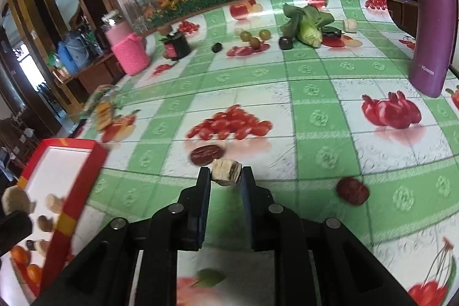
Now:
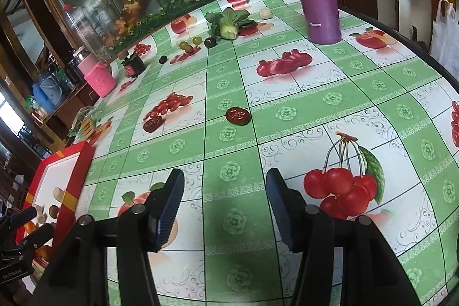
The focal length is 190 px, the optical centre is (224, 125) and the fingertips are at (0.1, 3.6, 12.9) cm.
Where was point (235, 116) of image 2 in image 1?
[350, 189]
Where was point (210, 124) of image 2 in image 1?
[305, 188]
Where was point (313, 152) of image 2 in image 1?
[422, 263]
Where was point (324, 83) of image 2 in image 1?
[437, 159]
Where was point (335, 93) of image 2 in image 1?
[444, 178]
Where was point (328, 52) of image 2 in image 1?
[433, 110]
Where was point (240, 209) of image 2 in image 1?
out of view
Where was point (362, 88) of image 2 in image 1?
out of view
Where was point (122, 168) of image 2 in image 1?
[145, 209]
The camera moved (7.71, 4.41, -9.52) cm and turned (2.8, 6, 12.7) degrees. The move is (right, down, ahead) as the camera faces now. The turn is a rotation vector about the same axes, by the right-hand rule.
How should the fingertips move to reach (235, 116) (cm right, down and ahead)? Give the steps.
Same point in image 1: (350, 189)
Lens distortion: too large to triangulate
Depth ~ 20.8 cm
Right of the camera = (x - centre x) * depth / focal length = (235 - 224) * 20.8 / 190 = 1.2 cm
Down from the camera = (y - centre y) * depth / focal length = (116 - 125) * 20.8 / 190 = -1.0 cm
From the fingertips = (right, down, depth) - fingertips = (1.2, -1.0, 20.8) - (0.1, 3.6, 12.9) = (1.1, -4.6, 7.9) cm
Is that point where the fingertips would close? no
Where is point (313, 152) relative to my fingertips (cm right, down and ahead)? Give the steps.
Same point in image 1: (422, 263)
Lens distortion: too large to triangulate
Depth ~ 15.2 cm
Right of the camera ~ 7.8 cm
Down from the camera ~ 2.4 cm
From the fingertips = (right, down, depth) - fingertips = (7.8, 2.4, 15.2) - (0.1, 3.6, 12.9) = (7.7, -1.2, 2.3) cm
Is that point where the fingertips would close? no
